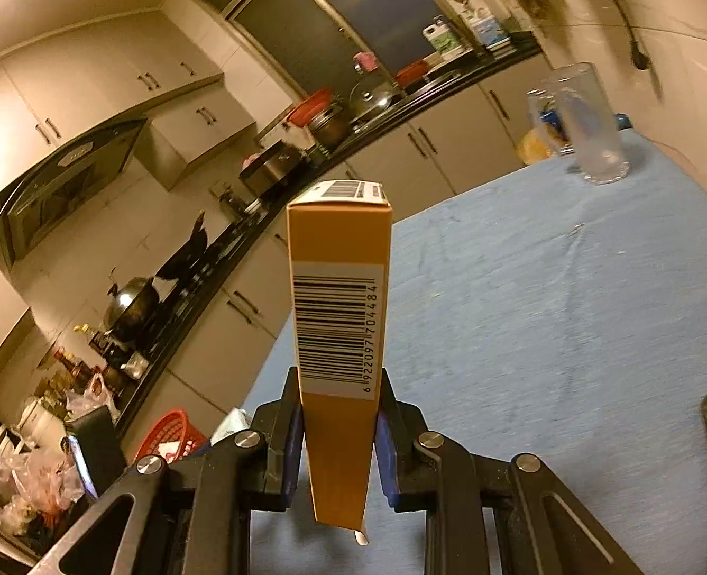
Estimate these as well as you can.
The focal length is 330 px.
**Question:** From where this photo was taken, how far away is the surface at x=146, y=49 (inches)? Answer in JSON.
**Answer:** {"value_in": 48.9}

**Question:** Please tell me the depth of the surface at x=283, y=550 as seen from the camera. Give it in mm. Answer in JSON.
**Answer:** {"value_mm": 237}

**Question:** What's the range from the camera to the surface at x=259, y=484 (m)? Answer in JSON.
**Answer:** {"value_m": 0.068}

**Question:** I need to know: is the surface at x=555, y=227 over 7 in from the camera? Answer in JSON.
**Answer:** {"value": true}

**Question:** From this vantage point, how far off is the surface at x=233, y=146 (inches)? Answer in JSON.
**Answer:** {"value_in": 84.1}

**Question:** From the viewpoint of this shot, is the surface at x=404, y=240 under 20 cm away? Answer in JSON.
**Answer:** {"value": false}

